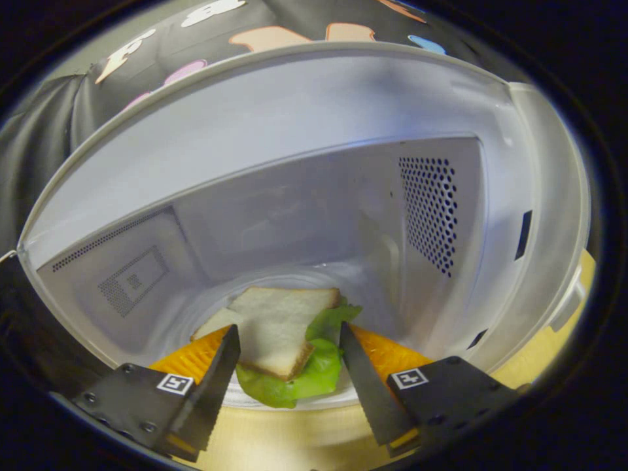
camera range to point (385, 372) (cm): 7.9
